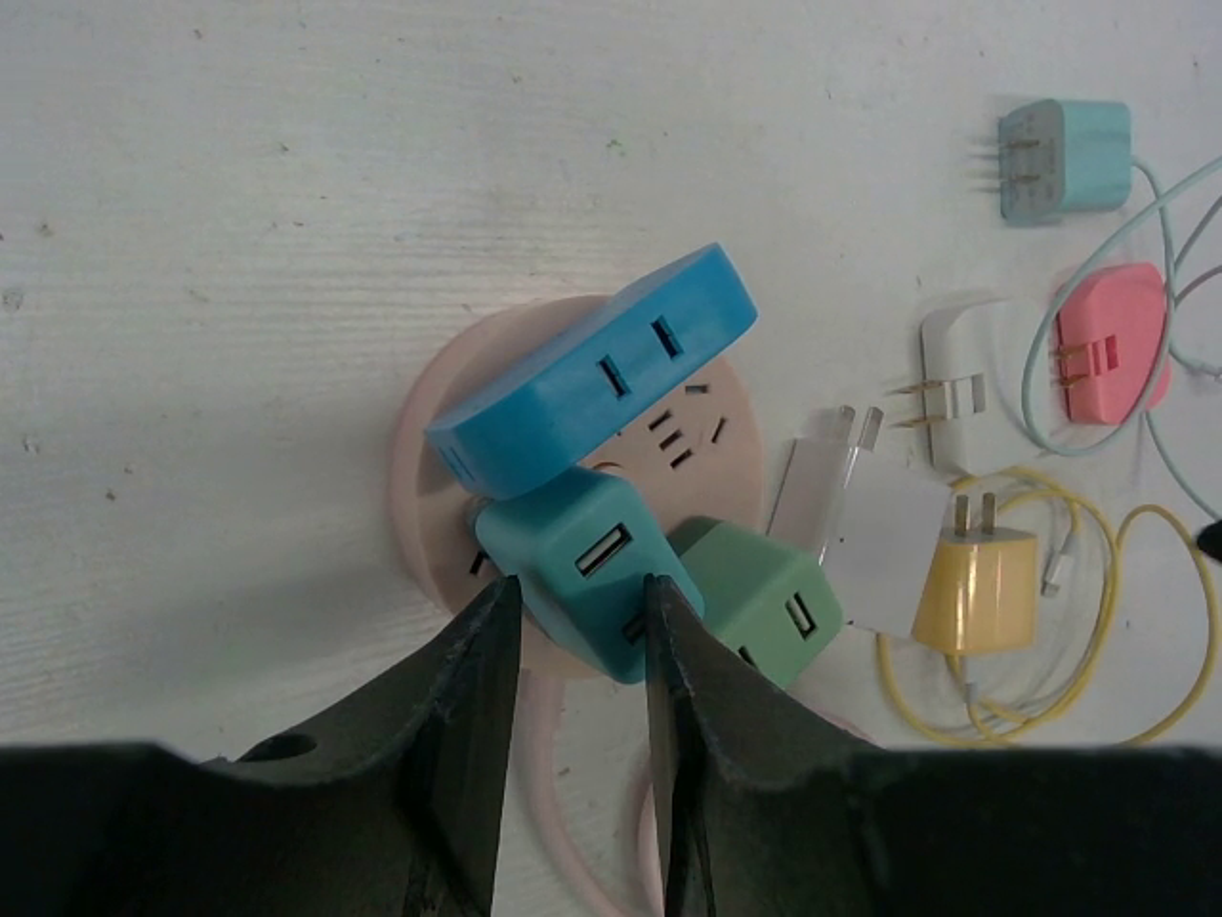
[request] Would you say the teal plug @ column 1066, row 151 is wider than 10 cm? Format: JSON
[reply] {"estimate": false}
[request] Locate the round pink socket first; is the yellow charger on its left or right side in the image? Format: JSON
[reply] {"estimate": "right"}
[request] what's the camera-frame offset from the round pink socket @ column 690, row 453 to the teal plug @ column 1066, row 151 (left/right, up/down, forward/back)? (Unit: cm) A rough figure will do. Use signs: + is right and down and forward. Format: JSON
[reply] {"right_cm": 14, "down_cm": -11, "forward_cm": 7}
[request] Which way does the teal plug have to go in the picture to reach the yellow charger? Up or down? Format: JSON
[reply] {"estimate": "down"}
